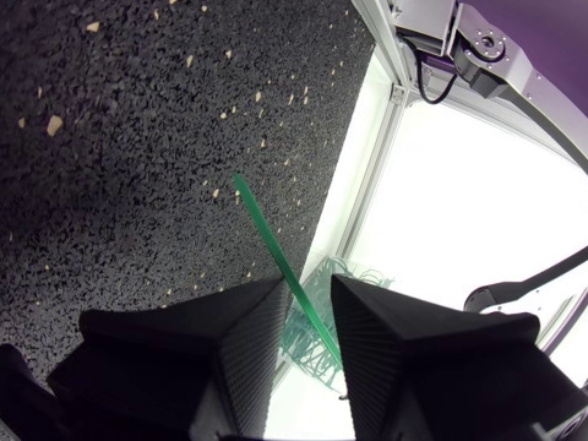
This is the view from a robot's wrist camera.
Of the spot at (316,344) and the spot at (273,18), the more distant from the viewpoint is the spot at (316,344).
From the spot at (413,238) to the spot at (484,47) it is 57.5 centimetres.
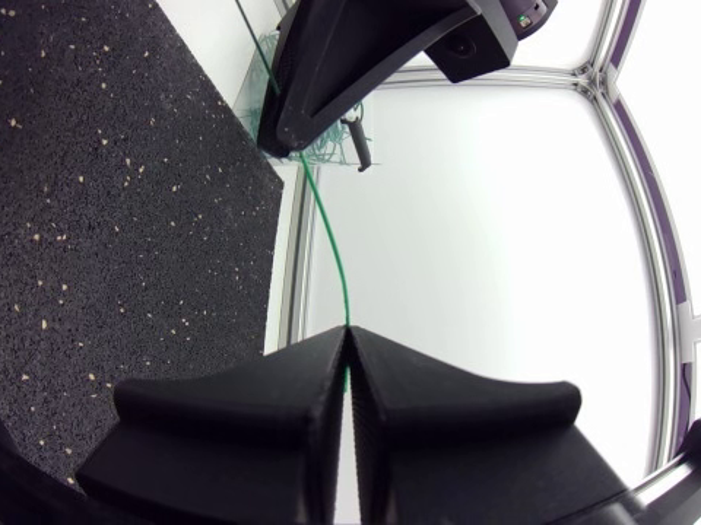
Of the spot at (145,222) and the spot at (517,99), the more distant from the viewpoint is the spot at (517,99).
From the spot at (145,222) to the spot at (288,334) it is 36.7 centimetres.
